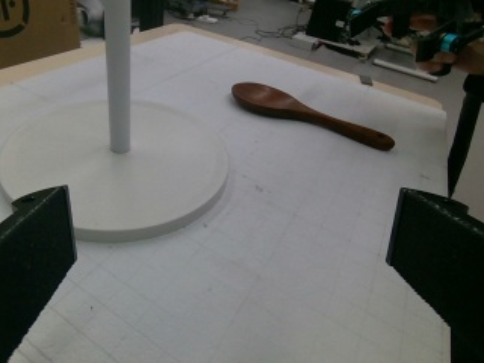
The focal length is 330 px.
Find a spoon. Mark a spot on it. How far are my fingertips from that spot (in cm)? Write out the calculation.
Where the fingertips would meet: at (228, 200), depth ≈ 11.2 cm
Spoon: at (307, 114), depth ≈ 42.4 cm
Forward = object depth − fingertip depth = 42.4 − 11.2 = 31.2 cm
Right of the fingertips ≈ 13.3 cm
Down from the fingertips ≈ -9.3 cm
Total distance = √(forward² + right² + down²) = √(31.2² + 13.3² + (-9.3)²) = 35.2 cm
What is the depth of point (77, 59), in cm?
51.7
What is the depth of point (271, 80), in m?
0.549
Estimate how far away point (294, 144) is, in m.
0.383
